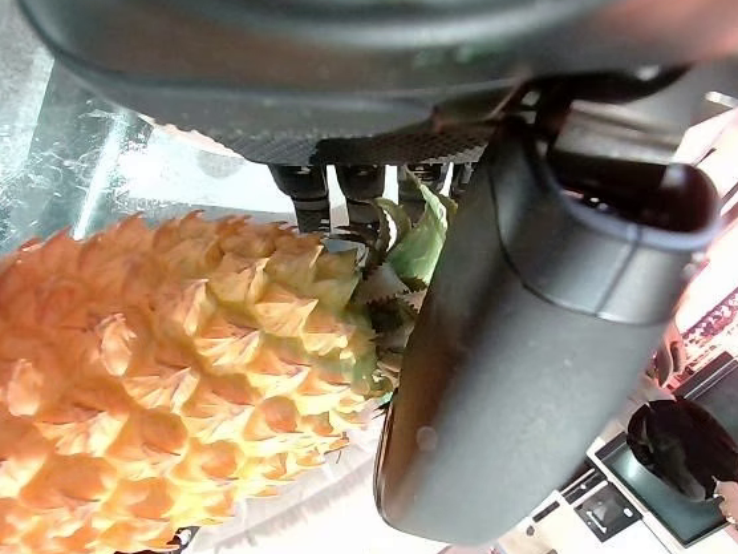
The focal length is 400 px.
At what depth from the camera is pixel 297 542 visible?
0.646 m

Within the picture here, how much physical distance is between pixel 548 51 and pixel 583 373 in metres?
0.045

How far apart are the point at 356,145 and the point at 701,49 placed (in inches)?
2.13

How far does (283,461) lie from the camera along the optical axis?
0.334ft

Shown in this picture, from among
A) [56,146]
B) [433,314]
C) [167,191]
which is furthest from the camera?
[167,191]

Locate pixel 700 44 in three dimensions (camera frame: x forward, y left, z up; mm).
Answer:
(45, -39, 27)

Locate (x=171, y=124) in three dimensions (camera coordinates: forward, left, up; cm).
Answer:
(6.3, 3.0, 2.3)

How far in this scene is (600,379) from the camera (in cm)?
6.0

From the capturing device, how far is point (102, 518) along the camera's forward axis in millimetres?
100

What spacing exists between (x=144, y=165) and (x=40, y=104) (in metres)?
0.058

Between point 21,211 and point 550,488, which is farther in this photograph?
point 21,211

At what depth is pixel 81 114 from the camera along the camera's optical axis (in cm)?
22.3

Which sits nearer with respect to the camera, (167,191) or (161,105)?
(161,105)

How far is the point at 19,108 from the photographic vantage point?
0.685 feet

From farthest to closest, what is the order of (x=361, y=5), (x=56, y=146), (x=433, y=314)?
1. (x=56, y=146)
2. (x=433, y=314)
3. (x=361, y=5)

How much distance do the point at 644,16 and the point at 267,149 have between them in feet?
0.212

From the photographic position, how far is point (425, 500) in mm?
80

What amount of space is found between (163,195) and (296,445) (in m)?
0.243

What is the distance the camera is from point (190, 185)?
0.955 feet

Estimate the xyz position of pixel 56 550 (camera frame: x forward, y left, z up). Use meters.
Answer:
(0.103, 0.078, -0.068)

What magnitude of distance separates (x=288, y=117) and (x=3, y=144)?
23.8 cm

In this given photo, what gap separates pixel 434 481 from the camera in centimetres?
7.7

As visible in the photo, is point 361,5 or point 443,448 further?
point 443,448
